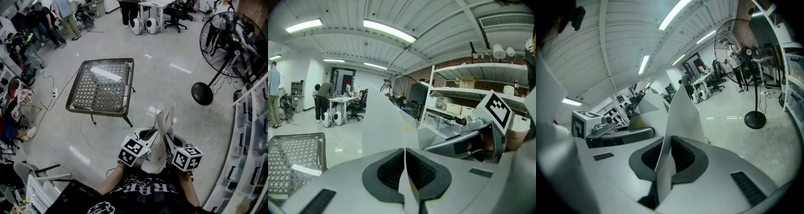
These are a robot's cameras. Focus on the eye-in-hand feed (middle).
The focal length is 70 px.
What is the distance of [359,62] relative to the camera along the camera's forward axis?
3602mm

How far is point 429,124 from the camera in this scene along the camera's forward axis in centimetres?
151.4

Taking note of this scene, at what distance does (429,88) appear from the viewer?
154.9 centimetres

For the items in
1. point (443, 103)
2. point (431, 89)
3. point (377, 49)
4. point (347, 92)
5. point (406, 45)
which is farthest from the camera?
point (347, 92)

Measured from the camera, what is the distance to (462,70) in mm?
1011

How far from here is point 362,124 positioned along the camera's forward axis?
2336mm

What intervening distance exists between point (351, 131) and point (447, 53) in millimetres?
3664

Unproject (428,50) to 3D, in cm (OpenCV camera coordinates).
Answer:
(88.5, -192.8, 204.9)

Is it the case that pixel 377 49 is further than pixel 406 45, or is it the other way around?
pixel 377 49

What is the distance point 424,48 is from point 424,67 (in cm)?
81.2

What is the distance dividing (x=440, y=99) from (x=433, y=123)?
520 millimetres

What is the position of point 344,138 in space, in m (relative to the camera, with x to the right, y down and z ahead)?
(-1.350, 0.715, 1.349)

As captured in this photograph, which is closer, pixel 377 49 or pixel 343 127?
pixel 343 127

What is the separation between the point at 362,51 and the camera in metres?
2.53

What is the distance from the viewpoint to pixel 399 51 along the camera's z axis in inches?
96.21

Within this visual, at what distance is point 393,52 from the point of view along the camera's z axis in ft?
8.51

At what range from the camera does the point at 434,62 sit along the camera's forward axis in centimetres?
213.3

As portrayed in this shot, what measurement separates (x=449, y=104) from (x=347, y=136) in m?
2.28

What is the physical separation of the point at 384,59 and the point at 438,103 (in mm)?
3407

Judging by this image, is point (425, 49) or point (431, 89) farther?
point (425, 49)

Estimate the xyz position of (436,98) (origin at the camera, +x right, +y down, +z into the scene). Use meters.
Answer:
(0.687, -0.182, 1.350)

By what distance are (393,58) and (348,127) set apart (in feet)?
10.97

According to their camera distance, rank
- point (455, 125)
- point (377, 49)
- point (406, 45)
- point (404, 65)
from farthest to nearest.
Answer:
point (404, 65) → point (377, 49) → point (406, 45) → point (455, 125)
